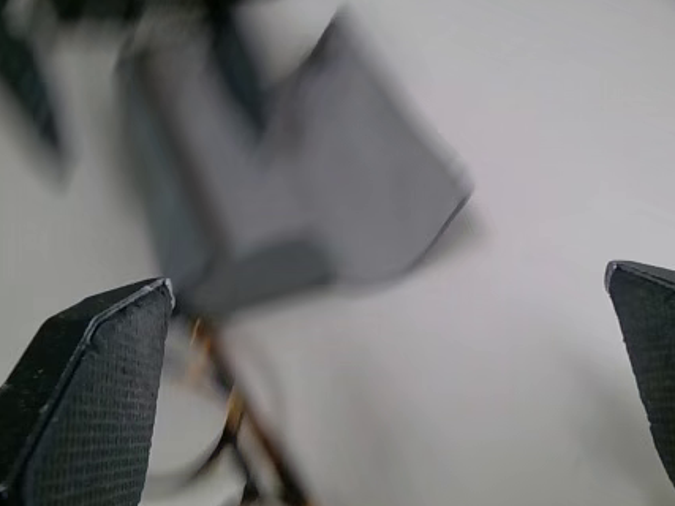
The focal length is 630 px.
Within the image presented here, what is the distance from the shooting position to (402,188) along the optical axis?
0.880 feet

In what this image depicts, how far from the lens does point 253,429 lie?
0.191 m

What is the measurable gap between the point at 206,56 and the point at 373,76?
85 mm

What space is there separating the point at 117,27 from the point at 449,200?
0.157 meters

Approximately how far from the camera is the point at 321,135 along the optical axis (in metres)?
0.287

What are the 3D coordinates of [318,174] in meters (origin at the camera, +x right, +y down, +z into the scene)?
(-0.008, -0.034, 0.270)

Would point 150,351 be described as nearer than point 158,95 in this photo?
Yes

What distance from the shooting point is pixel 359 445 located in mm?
191

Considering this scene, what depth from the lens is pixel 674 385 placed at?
0.275ft

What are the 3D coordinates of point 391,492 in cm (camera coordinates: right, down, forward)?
(1.6, 7.0, 18.2)

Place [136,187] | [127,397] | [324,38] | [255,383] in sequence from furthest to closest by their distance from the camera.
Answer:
[324,38] > [136,187] > [255,383] > [127,397]

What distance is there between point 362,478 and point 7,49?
0.178 m

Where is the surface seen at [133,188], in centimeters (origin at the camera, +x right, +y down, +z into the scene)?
(-8.3, -2.6, 25.3)

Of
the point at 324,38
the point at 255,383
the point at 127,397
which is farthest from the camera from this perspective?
the point at 324,38

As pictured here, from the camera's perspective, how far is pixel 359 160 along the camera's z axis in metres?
0.278

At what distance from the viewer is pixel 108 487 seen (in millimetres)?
72

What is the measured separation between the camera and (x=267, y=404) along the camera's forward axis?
0.198m

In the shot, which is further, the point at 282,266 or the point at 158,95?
the point at 158,95

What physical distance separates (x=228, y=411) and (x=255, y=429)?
0.010 meters

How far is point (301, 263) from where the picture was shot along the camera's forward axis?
0.237 metres

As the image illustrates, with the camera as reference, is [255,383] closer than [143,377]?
No

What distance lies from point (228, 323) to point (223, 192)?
65 millimetres
